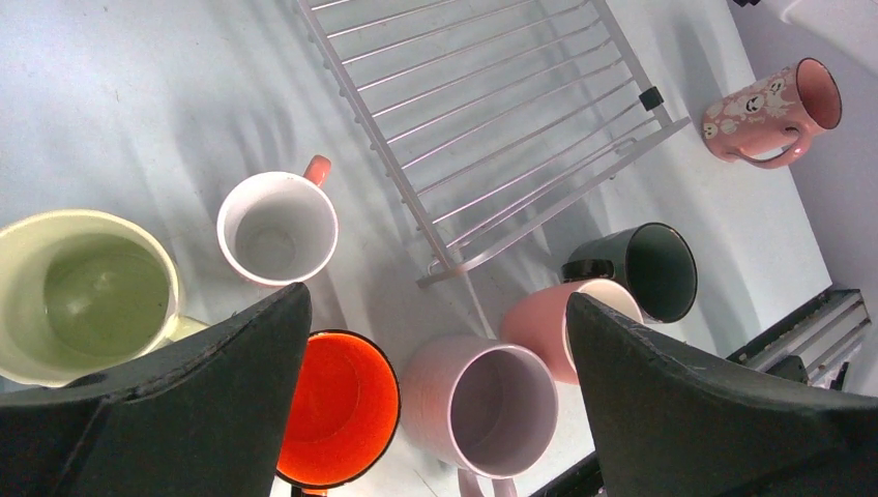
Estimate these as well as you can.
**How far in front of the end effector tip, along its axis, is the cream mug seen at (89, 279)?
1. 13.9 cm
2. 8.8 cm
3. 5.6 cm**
2. 8.8 cm

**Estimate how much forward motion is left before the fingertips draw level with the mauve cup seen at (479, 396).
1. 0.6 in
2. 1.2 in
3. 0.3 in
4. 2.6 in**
4. 2.6 in

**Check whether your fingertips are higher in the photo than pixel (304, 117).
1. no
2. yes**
1. no

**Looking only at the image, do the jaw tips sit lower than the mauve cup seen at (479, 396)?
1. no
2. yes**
1. no

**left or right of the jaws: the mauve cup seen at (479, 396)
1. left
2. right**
2. right

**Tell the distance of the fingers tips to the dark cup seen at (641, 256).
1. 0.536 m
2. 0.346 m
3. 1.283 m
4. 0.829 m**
2. 0.346 m

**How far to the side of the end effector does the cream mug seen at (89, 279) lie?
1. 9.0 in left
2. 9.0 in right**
1. 9.0 in left

